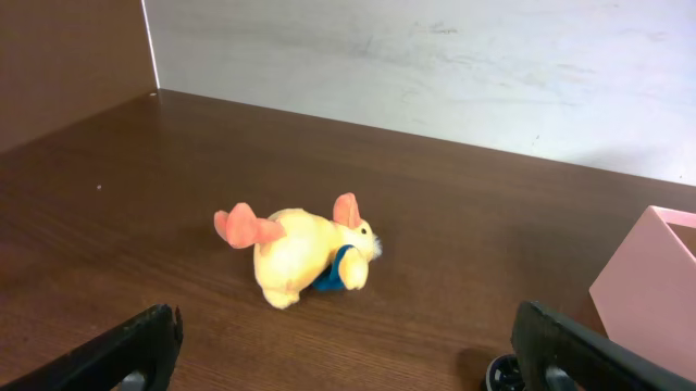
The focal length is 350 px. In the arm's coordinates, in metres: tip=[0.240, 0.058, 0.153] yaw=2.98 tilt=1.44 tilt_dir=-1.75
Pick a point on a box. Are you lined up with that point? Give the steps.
Box: at (649, 288)
Spot straight below the gripper: below the image
Offset right in the image ~ 0.233 m
Offset up in the image ~ 0.118 m
Image right, in the arm's axes = (cos(yaw), sin(yaw)) = (cos(2.98), sin(2.98)) = (-0.987, 0.161)
Image up, in the arm's axes = (-sin(yaw), cos(yaw)) = (-0.161, -0.987)
Move = offset right * image right + offset up * image up = 0.233 * (-0.987, 0.161) + 0.118 * (-0.161, -0.987) = (-0.249, -0.079) m
Target = tip + move = (0.240, 0.058) + (-0.249, -0.079) = (-0.009, -0.021) m
Length of the move = sqrt((-0.249)**2 + (-0.079)**2) = 0.261 m
Lined up (within 0.02 m)? 0.261 >= 0.02, so no
